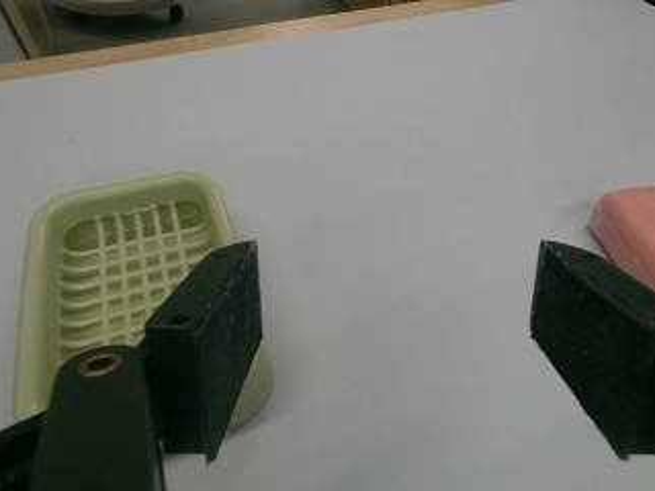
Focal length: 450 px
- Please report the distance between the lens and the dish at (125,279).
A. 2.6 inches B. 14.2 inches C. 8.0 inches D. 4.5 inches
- C
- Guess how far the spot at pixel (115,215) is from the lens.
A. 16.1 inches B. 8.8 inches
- B
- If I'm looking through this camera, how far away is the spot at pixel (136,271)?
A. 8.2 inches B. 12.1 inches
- A
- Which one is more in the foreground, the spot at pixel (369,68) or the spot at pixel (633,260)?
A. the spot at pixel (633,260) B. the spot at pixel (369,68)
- A
